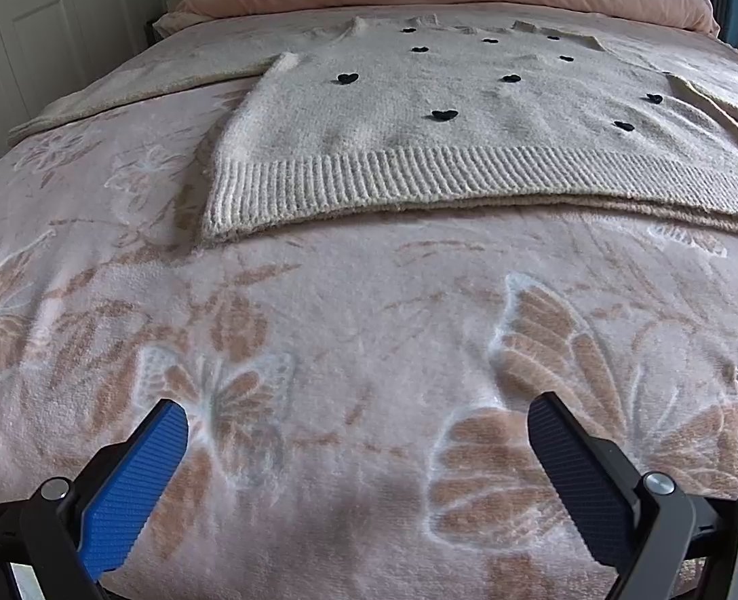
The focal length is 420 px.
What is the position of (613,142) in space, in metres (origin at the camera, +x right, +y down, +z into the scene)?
(0.186, -0.115, 0.260)

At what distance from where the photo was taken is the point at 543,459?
0.100m

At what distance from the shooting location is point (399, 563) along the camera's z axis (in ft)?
0.385

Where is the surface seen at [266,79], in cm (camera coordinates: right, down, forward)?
(-11.0, -23.6, 39.7)

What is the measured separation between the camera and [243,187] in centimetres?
24.3

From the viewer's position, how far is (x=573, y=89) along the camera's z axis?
33.4 cm

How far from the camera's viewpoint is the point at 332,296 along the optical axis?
0.643 ft

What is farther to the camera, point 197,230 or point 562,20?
point 562,20

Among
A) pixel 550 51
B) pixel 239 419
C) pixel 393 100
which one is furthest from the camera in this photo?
pixel 550 51

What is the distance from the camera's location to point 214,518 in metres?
0.128

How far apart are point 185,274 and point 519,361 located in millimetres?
172

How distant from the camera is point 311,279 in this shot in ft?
0.666

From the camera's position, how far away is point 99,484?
0.064 meters

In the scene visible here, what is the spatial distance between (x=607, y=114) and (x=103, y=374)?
40.7 cm

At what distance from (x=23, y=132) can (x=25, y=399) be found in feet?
1.827

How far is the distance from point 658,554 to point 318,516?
110 mm

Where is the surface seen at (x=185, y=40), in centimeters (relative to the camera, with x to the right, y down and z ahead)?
(-37.1, -52.3, 66.9)

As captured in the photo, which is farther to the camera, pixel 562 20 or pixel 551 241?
pixel 562 20

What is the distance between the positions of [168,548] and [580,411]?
0.164m

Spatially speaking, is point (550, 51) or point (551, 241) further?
point (550, 51)

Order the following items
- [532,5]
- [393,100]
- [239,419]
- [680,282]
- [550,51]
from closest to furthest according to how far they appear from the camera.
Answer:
1. [239,419]
2. [680,282]
3. [393,100]
4. [550,51]
5. [532,5]

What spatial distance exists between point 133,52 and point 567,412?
203.5 cm

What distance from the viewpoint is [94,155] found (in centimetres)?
32.8
